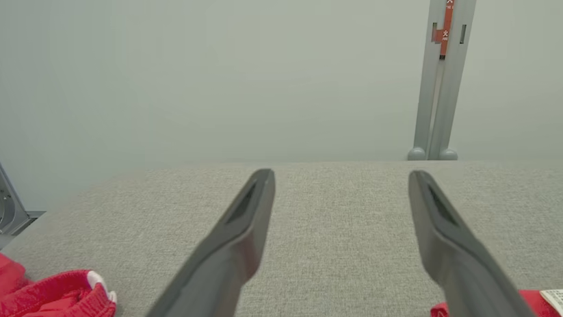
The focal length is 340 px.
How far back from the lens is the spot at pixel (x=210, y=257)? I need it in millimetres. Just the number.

74

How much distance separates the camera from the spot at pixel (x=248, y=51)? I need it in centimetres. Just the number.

66.3

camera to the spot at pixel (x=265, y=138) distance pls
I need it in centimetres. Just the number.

74.8

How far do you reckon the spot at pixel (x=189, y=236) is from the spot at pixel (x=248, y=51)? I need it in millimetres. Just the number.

444

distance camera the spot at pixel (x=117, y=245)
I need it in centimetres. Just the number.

32.2

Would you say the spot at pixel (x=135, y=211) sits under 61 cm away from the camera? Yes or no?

yes

